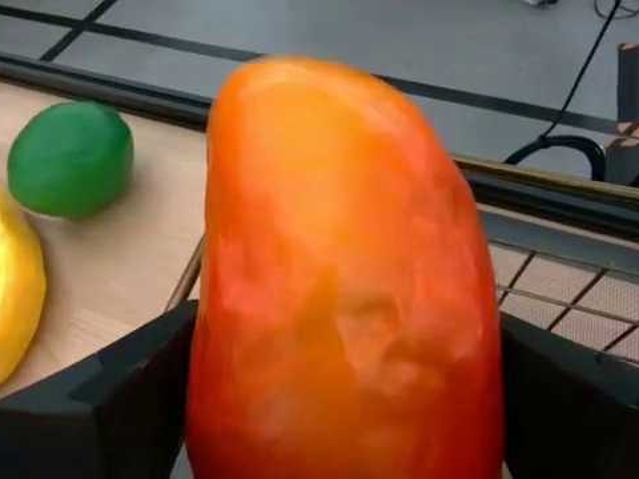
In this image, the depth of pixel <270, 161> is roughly 7.6cm.
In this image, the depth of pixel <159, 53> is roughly 176.5cm.
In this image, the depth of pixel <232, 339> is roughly 7.1cm.
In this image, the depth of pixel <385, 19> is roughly 185.6cm.
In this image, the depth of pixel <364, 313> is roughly 6.9cm.
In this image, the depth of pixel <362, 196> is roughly 7.4cm.
